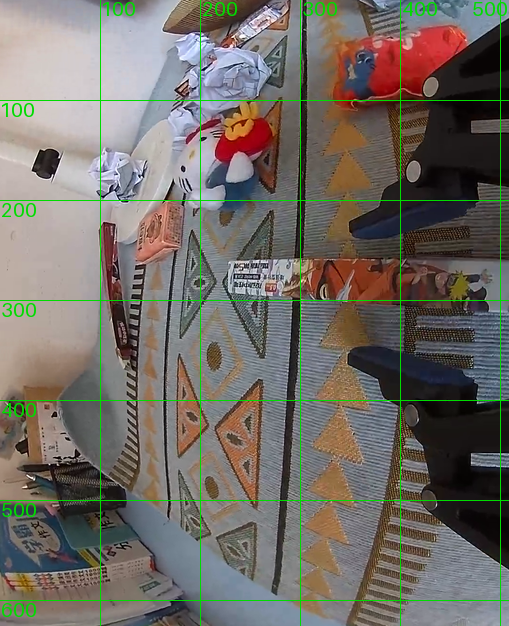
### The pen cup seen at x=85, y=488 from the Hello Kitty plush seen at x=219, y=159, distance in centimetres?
Measured point to point, the pen cup seen at x=85, y=488 and the Hello Kitty plush seen at x=219, y=159 are 40.0 centimeters apart.

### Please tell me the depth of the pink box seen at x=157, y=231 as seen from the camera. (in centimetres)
The camera sees the pink box seen at x=157, y=231 at a depth of 23.2 centimeters.

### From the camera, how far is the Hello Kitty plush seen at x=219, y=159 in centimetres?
The Hello Kitty plush seen at x=219, y=159 appears at a camera distance of 16.2 centimeters.

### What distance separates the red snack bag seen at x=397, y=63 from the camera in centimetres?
The red snack bag seen at x=397, y=63 sits 9.3 centimeters from the camera.

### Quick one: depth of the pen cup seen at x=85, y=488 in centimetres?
Looking through the camera, the pen cup seen at x=85, y=488 is about 28.8 centimeters away.

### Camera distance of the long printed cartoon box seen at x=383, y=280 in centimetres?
The camera sees the long printed cartoon box seen at x=383, y=280 at a depth of 10.2 centimeters.

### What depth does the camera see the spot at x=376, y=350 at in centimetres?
The spot at x=376, y=350 appears at a camera distance of 10.7 centimeters.

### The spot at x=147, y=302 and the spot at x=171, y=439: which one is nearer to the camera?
Of the spot at x=147, y=302 and the spot at x=171, y=439, the shallower in depth is the spot at x=171, y=439.

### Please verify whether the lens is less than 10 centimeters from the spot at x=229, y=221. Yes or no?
no

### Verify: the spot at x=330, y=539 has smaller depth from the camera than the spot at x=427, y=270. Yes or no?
no

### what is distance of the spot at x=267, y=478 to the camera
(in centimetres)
The distance from the camera to the spot at x=267, y=478 is 15.6 centimeters.

